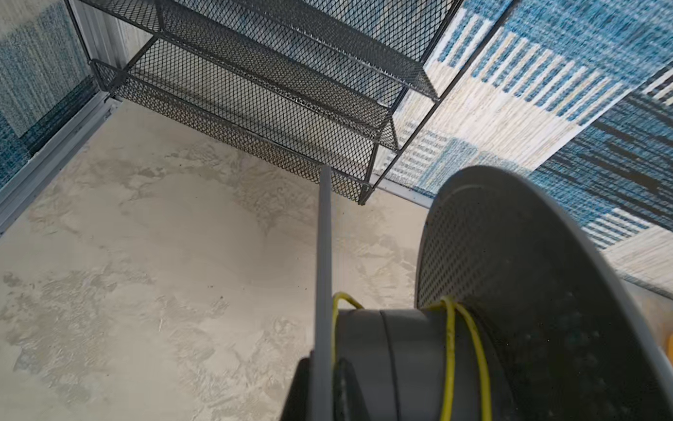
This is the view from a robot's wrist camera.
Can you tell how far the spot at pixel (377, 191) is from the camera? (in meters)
0.511 m
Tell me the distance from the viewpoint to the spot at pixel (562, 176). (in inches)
18.9 in
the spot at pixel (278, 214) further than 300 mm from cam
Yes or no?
yes
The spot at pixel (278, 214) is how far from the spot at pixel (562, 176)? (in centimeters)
41.1 cm
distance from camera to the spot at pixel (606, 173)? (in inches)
18.2 in
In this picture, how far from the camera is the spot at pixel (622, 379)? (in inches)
2.7 in
